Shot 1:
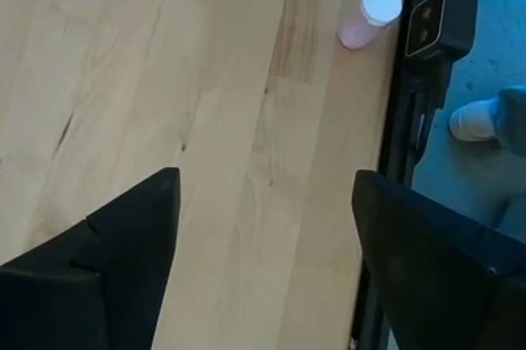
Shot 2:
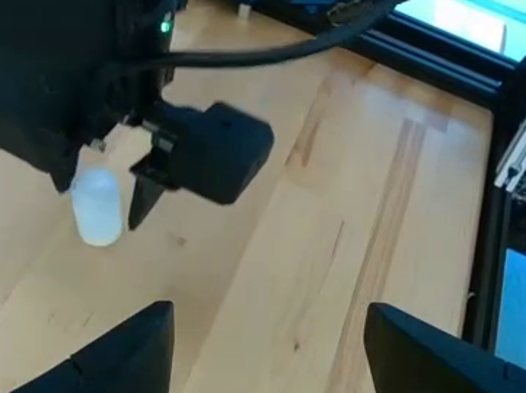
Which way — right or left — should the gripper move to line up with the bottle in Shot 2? Left
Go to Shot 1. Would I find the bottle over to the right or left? Right
